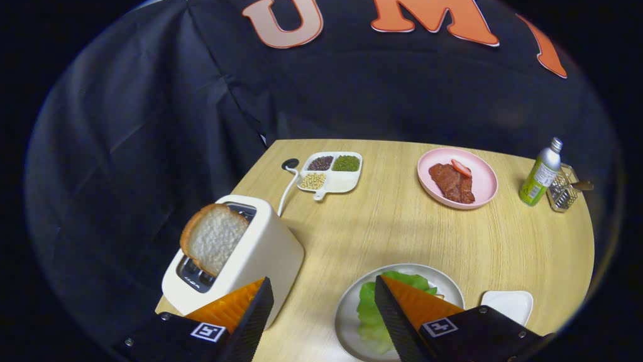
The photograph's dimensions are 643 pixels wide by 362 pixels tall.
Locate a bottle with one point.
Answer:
(540, 173)

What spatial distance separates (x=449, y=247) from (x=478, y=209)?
0.133 meters

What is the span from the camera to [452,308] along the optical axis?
7.1 centimetres

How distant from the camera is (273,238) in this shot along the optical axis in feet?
0.892

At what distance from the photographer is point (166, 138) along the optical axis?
706 mm

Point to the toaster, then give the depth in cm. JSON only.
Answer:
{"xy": [257, 257], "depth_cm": 23.6}

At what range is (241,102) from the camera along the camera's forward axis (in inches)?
34.79

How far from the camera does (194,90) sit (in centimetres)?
74.9

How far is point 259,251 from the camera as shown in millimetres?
240

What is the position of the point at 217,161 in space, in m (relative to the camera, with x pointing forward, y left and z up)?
(0.920, 0.506, 0.116)

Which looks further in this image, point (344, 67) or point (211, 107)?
point (211, 107)

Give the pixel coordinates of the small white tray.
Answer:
(508, 305)

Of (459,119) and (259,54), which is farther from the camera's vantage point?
(259,54)

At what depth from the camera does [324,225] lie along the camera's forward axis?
43.5 centimetres

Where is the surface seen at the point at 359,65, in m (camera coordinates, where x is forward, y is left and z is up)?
(0.563, -0.119, 0.432)

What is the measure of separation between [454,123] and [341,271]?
598mm

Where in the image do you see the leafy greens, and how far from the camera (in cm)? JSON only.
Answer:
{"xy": [370, 314], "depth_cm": 23.8}

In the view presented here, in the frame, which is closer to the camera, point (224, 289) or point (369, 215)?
point (224, 289)

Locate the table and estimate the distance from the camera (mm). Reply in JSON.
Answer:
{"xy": [392, 233], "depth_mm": 376}

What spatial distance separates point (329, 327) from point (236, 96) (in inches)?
41.61

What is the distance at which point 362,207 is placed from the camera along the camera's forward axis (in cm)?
44.8

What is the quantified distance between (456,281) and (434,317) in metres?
0.287
